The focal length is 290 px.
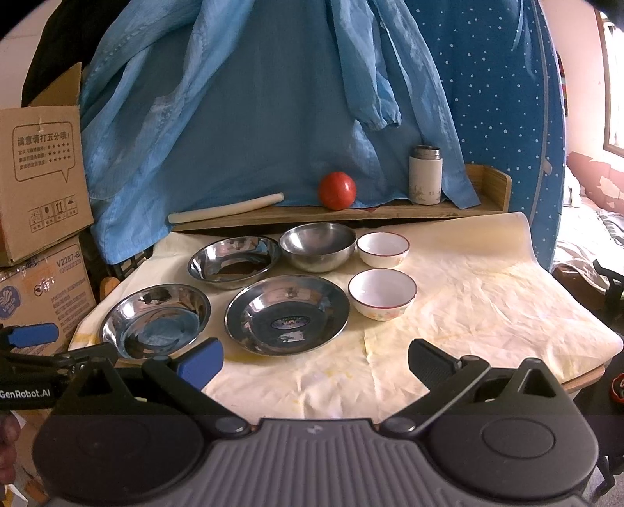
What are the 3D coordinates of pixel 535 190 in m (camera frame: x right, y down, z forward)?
(0.485, -0.160, 0.470)

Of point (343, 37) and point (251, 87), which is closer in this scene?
point (343, 37)

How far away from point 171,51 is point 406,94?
394 millimetres

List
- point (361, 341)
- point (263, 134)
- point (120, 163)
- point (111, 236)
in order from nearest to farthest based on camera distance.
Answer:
point (361, 341) < point (120, 163) < point (111, 236) < point (263, 134)

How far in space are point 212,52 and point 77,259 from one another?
382 mm

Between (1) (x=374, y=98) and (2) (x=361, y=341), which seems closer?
(2) (x=361, y=341)

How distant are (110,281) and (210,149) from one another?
0.983 feet

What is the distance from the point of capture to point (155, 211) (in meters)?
0.479

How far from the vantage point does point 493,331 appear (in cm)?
27.0

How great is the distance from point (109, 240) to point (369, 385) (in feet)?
1.452

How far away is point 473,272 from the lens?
1.278 ft

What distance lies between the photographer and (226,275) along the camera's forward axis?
1.417 ft

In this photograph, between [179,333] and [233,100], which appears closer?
[179,333]

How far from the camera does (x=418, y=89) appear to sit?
41.0cm

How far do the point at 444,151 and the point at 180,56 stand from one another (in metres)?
0.479

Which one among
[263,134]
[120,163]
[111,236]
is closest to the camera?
[120,163]

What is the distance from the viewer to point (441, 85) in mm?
405

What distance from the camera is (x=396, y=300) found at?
0.327 meters

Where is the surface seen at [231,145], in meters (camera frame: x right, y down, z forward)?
(-0.154, -0.221, 0.482)

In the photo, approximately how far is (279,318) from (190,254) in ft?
0.948

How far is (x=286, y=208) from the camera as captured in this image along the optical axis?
0.519 metres

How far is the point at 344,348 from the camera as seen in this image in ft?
0.872

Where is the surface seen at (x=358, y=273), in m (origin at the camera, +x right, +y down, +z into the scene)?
(0.058, 0.013, 0.366)
